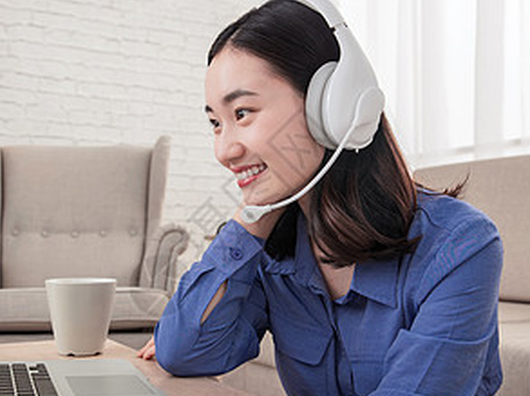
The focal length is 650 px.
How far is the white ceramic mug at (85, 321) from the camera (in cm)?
95.9
